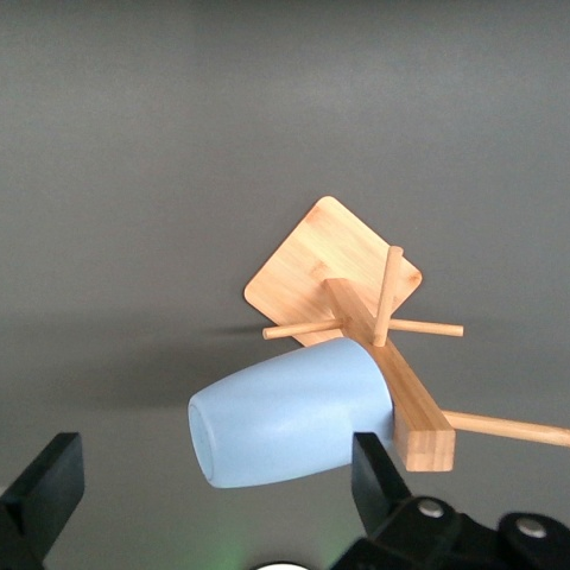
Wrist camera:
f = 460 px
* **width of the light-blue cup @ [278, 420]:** 68 mm.
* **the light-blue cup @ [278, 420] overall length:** 114 mm.
